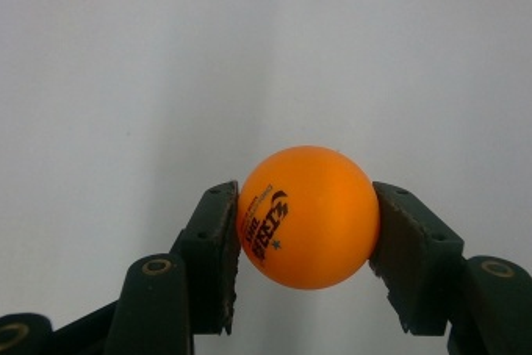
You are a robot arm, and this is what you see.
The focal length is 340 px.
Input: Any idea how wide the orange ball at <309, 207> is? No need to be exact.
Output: That'd be about 0.03 m.
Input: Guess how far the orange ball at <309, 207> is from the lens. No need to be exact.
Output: Roughly 0.07 m from the viewpoint.
